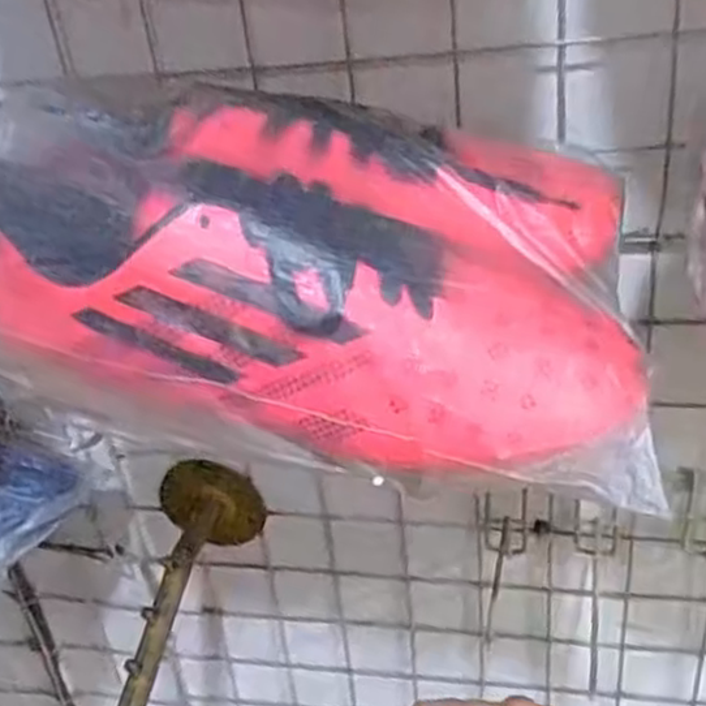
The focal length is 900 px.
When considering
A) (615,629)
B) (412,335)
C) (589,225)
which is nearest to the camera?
(412,335)

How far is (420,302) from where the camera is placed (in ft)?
1.02

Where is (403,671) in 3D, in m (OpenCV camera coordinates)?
(0.039, 0.245, 0.690)

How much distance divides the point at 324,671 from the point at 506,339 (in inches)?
18.72

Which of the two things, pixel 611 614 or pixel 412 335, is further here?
pixel 611 614

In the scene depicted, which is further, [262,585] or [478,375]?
[262,585]

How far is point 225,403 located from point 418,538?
0.32 metres

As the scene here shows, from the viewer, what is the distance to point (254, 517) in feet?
2.03

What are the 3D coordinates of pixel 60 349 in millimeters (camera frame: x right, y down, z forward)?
(-109, -1, 335)

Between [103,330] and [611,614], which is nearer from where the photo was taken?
[103,330]

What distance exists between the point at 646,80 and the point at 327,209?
0.19 metres

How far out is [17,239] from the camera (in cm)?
32.4

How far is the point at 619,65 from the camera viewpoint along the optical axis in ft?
1.36

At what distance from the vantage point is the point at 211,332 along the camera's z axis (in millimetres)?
315

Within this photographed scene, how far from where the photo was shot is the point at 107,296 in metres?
0.32

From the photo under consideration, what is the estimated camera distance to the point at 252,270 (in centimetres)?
30.7

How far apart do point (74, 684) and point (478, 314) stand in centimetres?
59.8

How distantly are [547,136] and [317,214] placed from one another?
0.17m

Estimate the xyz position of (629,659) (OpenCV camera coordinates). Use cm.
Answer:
(19.4, 21.5, 63.1)

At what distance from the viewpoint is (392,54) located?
428 millimetres

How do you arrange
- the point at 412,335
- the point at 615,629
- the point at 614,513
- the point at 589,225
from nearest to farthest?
the point at 412,335 → the point at 589,225 → the point at 614,513 → the point at 615,629

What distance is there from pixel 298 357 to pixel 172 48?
0.21 m

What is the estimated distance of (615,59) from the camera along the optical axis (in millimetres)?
413
